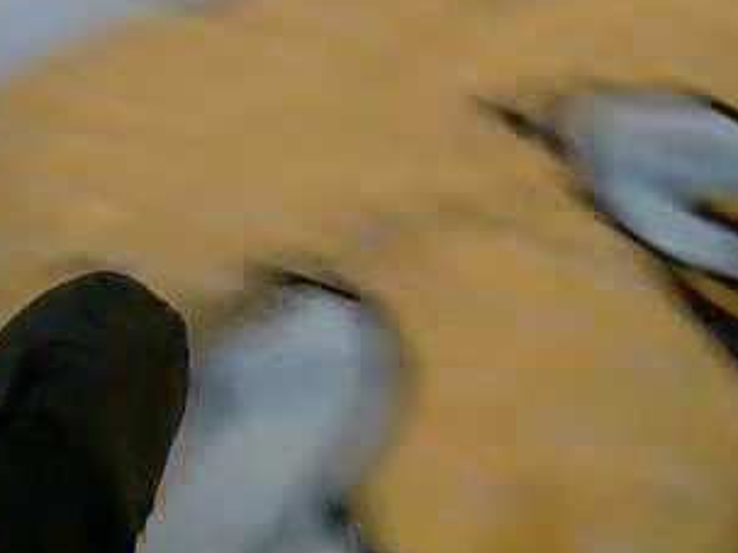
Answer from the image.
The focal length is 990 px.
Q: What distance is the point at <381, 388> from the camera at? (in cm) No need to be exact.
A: The point at <381, 388> sits about 24 centimetres away.
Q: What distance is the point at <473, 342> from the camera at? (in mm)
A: About 240 millimetres from the camera.
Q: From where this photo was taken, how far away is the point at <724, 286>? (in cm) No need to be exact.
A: Approximately 24 centimetres.
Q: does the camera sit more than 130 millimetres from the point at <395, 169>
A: Yes
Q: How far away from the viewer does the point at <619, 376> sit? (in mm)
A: Somewhere near 223 millimetres.
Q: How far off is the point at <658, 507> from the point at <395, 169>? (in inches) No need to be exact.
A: Roughly 5 inches in a straight line.
